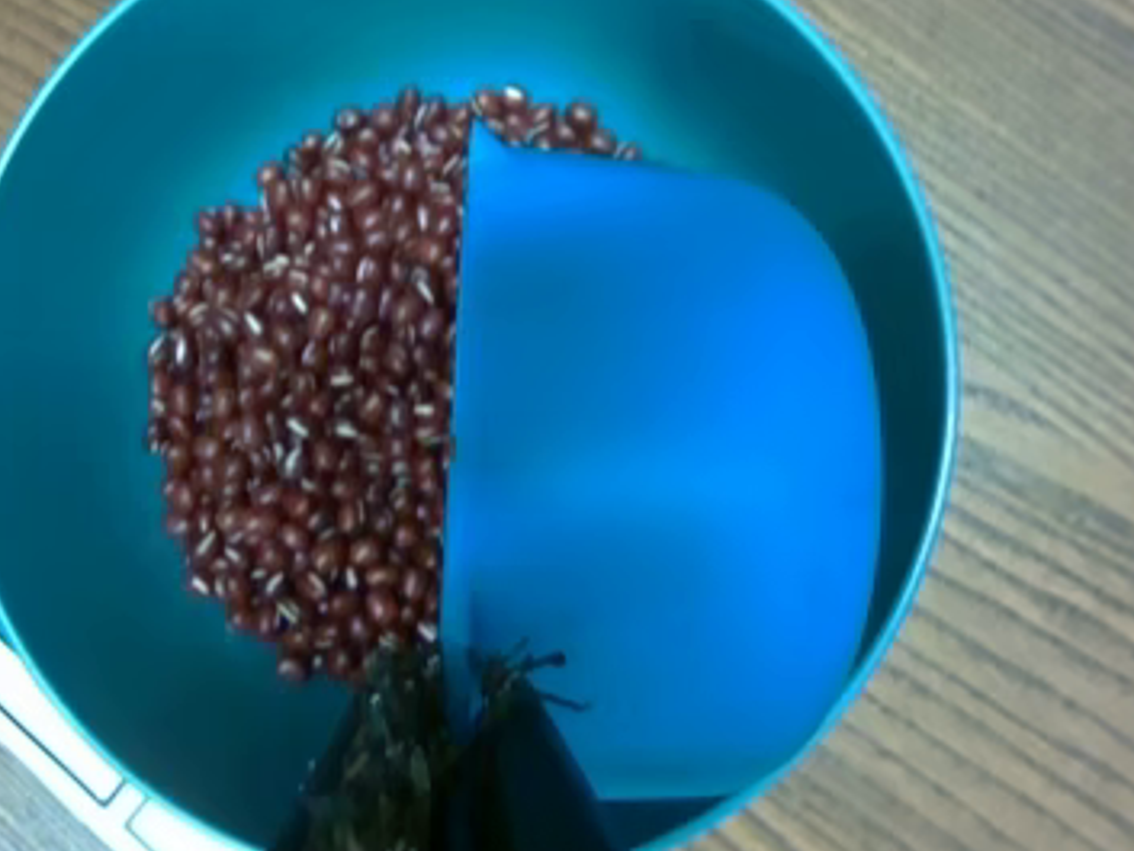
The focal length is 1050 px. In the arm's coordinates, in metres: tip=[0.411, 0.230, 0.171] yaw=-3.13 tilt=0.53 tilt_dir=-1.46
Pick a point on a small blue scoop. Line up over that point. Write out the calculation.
Small blue scoop: pixel (660, 476)
Spot straight below the gripper: (512, 542)
Gap right in the picture ≈ 0.018 m
Gap up in the picture ≈ 0.023 m
Picture right, in the arm's axes = (cos(yaw), sin(yaw)) = (cos(-3.13), sin(-3.13)) = (-1.000, -0.012)
Picture up, in the arm's axes = (-sin(yaw), cos(yaw)) = (0.012, -1.000)
Move = gap right × picture right + gap up × picture up = 0.018 × (-1.000, -0.012) + 0.023 × (0.012, -1.000) = (-0.018, -0.023) m
Target = tip + move = (0.411, 0.230) + (-0.018, -0.023) = (0.393, 0.207) m
Distance to move = √((-0.018)² + (-0.023)²) = 0.029 m
Lined up before the move (within 0.02 m)? 0.029 ≥ 0.02, so no
